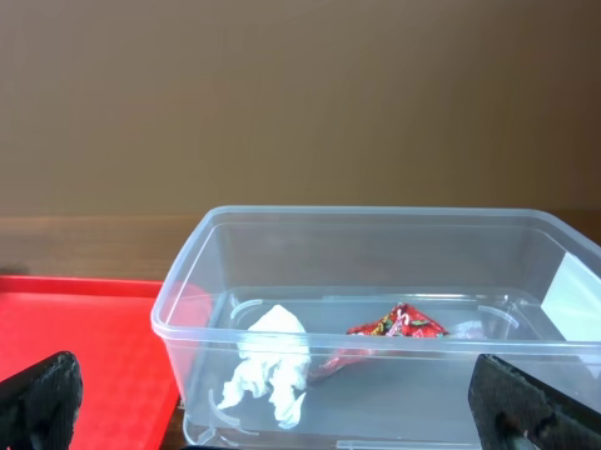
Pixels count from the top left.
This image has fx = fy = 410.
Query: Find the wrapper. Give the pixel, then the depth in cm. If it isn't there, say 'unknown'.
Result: column 398, row 326, 36.2 centimeters
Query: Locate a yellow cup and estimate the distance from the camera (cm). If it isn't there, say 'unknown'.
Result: unknown
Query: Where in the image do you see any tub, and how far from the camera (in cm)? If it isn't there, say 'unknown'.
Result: column 405, row 255, 40.3 centimeters
